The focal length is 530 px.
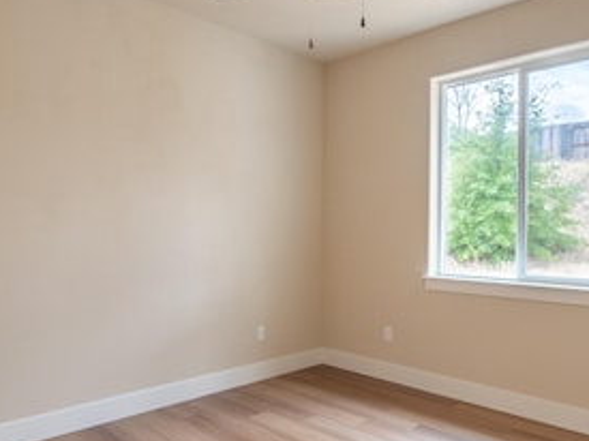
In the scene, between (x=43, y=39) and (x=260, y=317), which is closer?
(x=43, y=39)

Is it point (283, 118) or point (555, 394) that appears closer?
point (555, 394)

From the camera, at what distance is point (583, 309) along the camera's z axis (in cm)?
319

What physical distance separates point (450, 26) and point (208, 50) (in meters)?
1.75

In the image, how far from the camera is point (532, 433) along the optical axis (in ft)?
10.3

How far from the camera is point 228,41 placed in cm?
399

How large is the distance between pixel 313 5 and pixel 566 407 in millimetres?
2980

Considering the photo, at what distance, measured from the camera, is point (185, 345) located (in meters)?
3.73

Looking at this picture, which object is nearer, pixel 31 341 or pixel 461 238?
pixel 31 341

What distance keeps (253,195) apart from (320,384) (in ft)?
5.08

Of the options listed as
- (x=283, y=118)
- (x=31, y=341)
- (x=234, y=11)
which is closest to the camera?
(x=31, y=341)

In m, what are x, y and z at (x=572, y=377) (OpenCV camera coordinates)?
(1.67, 0.94, 3.21)

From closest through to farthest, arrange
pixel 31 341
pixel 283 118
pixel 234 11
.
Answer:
pixel 31 341, pixel 234 11, pixel 283 118

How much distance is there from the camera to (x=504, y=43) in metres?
3.54

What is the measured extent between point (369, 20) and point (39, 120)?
89.5 inches

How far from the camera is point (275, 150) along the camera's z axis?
4.37m

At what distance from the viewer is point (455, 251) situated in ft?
13.0

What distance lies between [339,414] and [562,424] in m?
1.34

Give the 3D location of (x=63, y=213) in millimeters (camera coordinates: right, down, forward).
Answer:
(-1354, -44, 3098)

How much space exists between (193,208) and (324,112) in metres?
1.62

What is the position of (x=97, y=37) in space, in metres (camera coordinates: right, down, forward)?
(-1.20, -1.11, 3.23)

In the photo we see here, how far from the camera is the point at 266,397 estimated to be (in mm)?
3788

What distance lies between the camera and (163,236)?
3.61 metres
